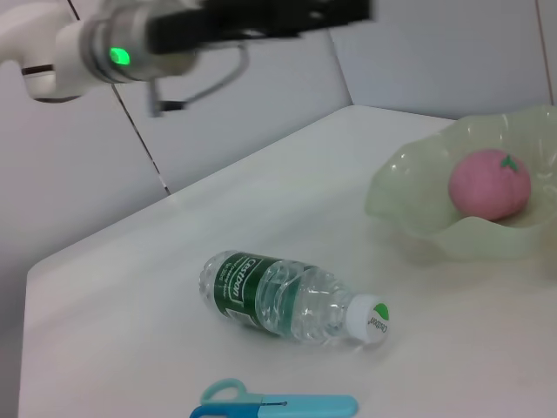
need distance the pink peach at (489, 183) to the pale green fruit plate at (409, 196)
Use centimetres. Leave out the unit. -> 8.8
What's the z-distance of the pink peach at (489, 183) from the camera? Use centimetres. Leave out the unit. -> 44.0
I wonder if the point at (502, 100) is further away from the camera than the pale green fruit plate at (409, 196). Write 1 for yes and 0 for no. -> 1
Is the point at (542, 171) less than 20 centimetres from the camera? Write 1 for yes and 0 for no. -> 0
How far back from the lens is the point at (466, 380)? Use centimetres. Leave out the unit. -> 33.7
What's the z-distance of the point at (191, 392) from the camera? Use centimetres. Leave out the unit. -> 41.9
